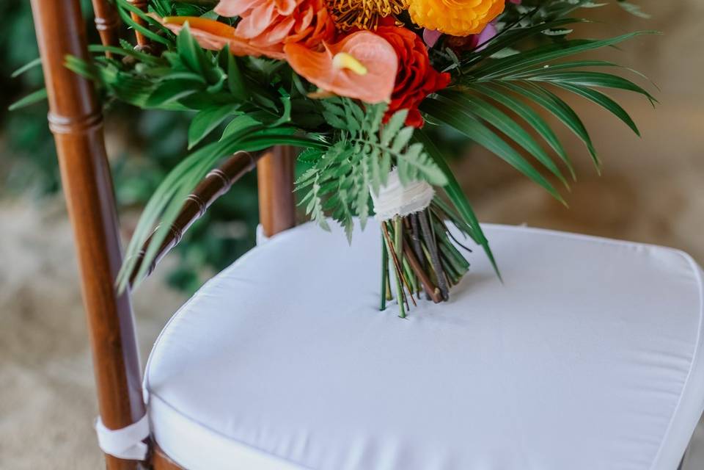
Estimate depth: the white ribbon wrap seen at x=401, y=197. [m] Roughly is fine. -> 0.98 m.
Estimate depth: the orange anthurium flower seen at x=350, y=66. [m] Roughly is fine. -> 0.85 m.
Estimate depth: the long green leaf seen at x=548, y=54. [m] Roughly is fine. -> 0.96 m.
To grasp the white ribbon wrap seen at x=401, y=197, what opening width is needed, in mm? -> 53 mm.
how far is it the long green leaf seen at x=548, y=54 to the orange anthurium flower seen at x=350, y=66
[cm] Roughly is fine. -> 20 cm.
